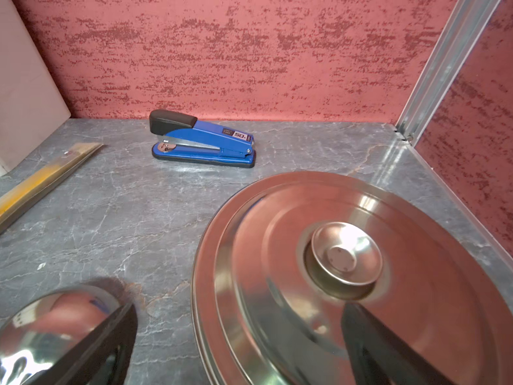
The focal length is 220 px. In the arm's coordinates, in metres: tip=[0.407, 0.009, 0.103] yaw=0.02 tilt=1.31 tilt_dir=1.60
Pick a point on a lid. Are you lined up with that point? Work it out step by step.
Lid: pixel (312, 242)
Going straight down, the gripper lands at: (240, 369)
Offset right in the picture ≈ 0.063 m
Offset up in the picture ≈ 0.077 m
Picture right, in the arm's axes = (cos(yaw), sin(yaw)) = (cos(0.02), sin(0.02)) = (1.000, 0.020)
Picture up, in the arm's axes = (-sin(yaw), cos(yaw)) = (-0.020, 1.000)
Move = offset right × picture right + offset up × picture up = 0.063 × (1.000, 0.020) + 0.077 × (-0.020, 1.000) = (0.061, 0.078) m
Target = tip + move = (0.407, 0.009) + (0.061, 0.078) = (0.468, 0.087) m
Distance to move = √(0.061² + 0.078²) = 0.099 m
Lined up (within 0.02 m)? 0.099 ≥ 0.02, so no
